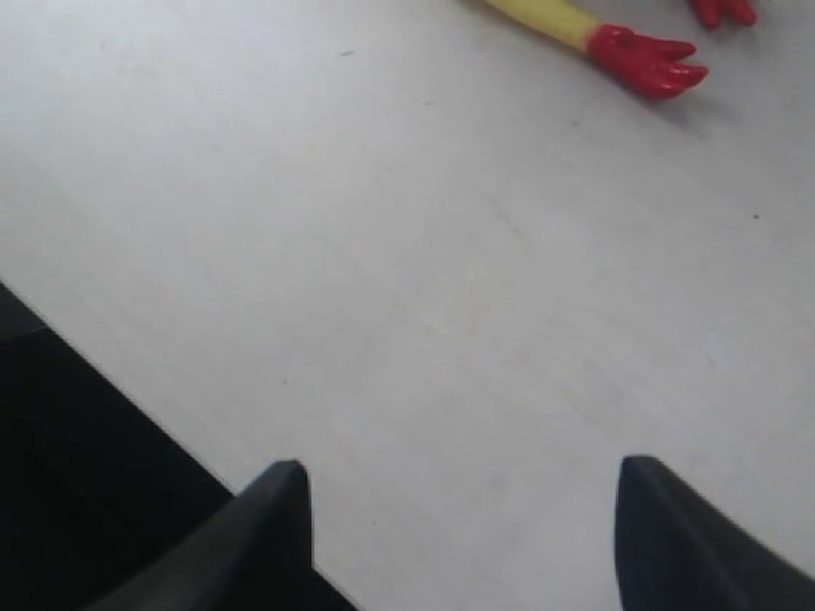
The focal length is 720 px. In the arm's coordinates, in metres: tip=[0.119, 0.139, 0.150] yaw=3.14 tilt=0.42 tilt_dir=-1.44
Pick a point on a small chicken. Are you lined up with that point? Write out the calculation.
Small chicken: pixel (648, 64)
Where the gripper would land: (478, 423)
Offset right in the image ≈ 0.065 m
Offset up in the image ≈ 0.142 m
Image right, in the arm's axes = (cos(yaw), sin(yaw)) = (cos(3.14), sin(3.14)) = (-1.000, 0.002)
Image up, in the arm's axes = (-sin(yaw), cos(yaw)) = (-0.002, -1.000)
Move = offset right × image right + offset up × image up = 0.065 × (-1.000, 0.002) + 0.142 × (-0.002, -1.000) = (-0.065, -0.142) m
Target = tip + move = (0.119, 0.139) + (-0.065, -0.142) = (0.054, -0.003) m
Distance to move = √((-0.065)² + (-0.142)²) = 0.156 m
Lined up (within 0.02 m)? 0.156 ≥ 0.02, so no
